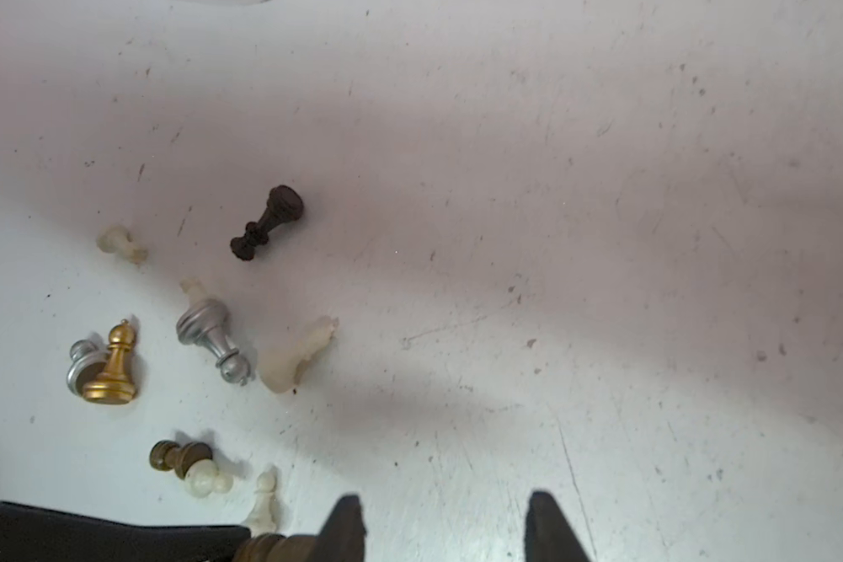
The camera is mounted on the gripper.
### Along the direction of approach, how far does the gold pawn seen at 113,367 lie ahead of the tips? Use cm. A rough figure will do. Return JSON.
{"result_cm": 18}

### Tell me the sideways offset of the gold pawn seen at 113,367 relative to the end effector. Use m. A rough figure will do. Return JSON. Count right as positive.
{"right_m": -0.19}

